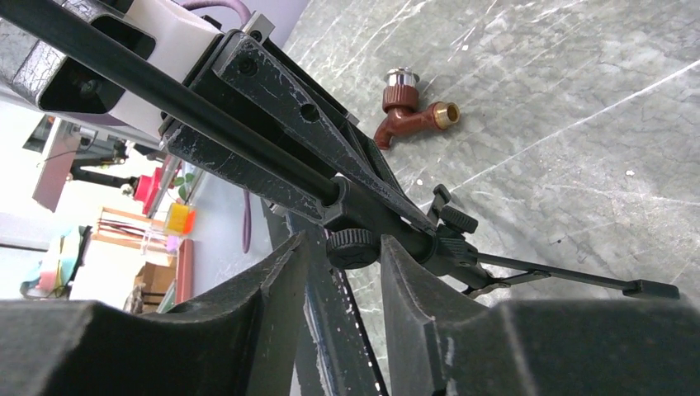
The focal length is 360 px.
which nearer point (262, 126) or point (386, 139): Point (262, 126)
depth reading for point (576, 246): 229 millimetres
farther of point (498, 87) and point (286, 164): Point (498, 87)
range to point (570, 50): 270 millimetres
depth at point (606, 321): 32 millimetres
d(point (286, 164), point (498, 87)): 250 millimetres
